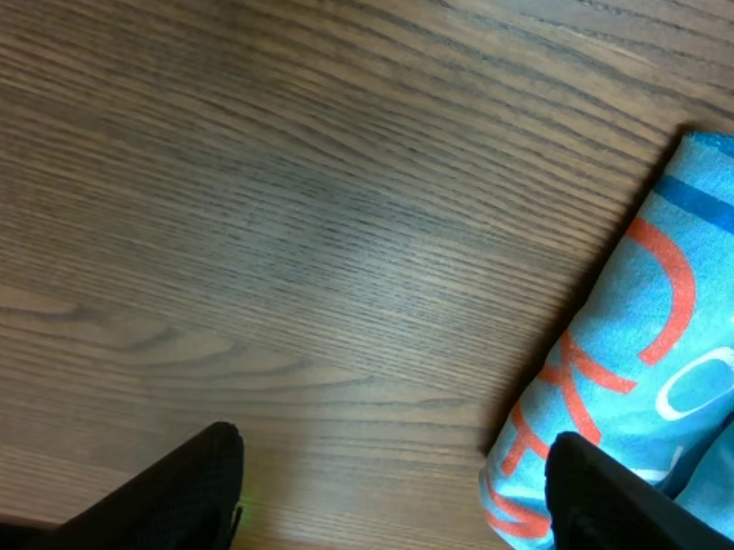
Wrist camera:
gripper lateral delta to the blue cloth at (713, 373) - right 0.120 metres
the blue cloth at (713, 373) depth from viewpoint - 0.188 metres
